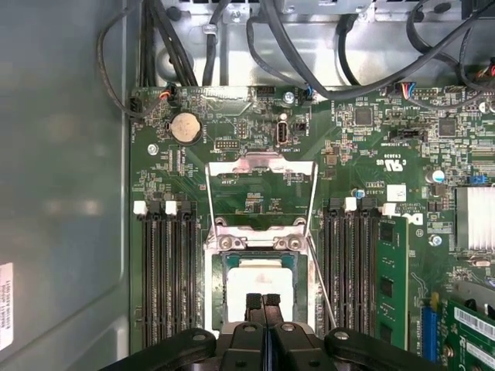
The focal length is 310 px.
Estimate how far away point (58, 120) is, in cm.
13.9
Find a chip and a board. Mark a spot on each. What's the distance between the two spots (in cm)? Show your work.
Chip: pixel (363, 115), depth ≈ 21.2 cm
Board: pixel (373, 148), depth ≈ 21.1 cm
Difference across the image ≈ 2.4 cm
Depth difference = 21.2 - 21.1 = 0.1 cm
Straight-line distance = sqrt(difference across the image^2 + depth difference^2) = sqrt(2.4^2 + 0.1^2) = 2.4 cm
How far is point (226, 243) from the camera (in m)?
0.206
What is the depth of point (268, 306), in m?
0.143
